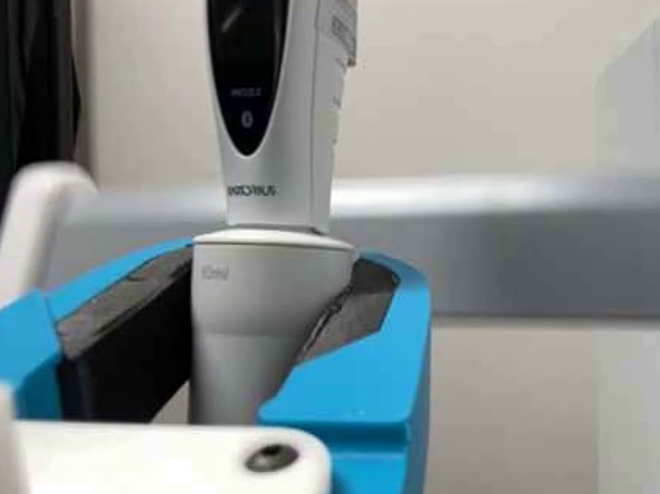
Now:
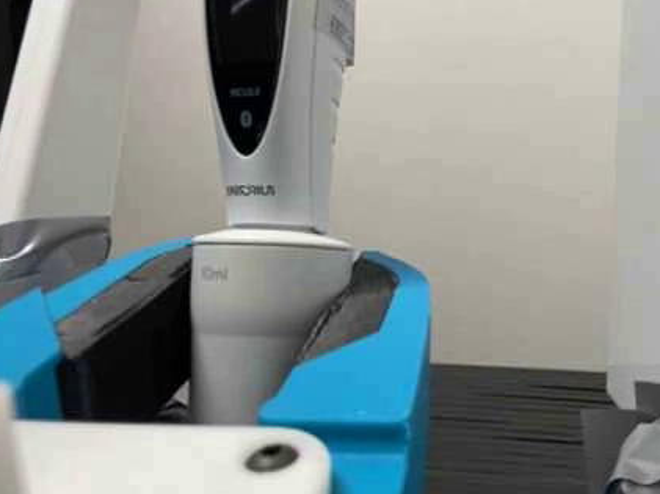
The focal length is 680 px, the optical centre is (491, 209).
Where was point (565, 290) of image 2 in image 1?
[567, 453]
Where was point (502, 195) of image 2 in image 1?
[499, 352]
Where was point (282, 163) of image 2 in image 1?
moved
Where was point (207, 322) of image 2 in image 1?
moved
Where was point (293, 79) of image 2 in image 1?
moved
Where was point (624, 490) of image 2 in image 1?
out of view
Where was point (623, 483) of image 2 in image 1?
out of view
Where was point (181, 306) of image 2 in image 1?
on the gripper
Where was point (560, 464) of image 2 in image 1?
out of view
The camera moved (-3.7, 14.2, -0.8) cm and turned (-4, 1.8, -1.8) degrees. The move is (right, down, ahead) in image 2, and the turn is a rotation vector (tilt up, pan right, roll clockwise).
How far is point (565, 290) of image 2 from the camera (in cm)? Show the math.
Match in image 1: (567, 453)
Lens distortion: small
With the camera's turn undone = (567, 453) rotated by (4, -1.8, 1.8) degrees = (537, 402)
Shift in y = 402 - 290 = 112 px
Pixels from centre = 402 - 209 = 193 px
Depth = (focal length · move down - pixels from centre · move ahead) / shift = (680 · 14.2 - 193 · (-0.8)) / 112 = (9656 - (-154.4)) / 112 = 9810.4 / 112 = 87.6 cm
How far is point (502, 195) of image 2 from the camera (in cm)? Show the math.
Match in image 1: (499, 352)
Lens distortion: small
With the camera's turn undone = (499, 352) rotated by (4, -1.8, 1.8) degrees = (474, 303)
Shift in y = 303 - 195 = 108 px
Pixels from centre = 303 - 209 = 94 px
Depth = (focal length · move down - pixels from centre · move ahead) / shift = (680 · 14.2 - 94 · (-0.8)) / 108 = (9656 - (-75.2)) / 108 = 9731.2 / 108 = 90.1 cm
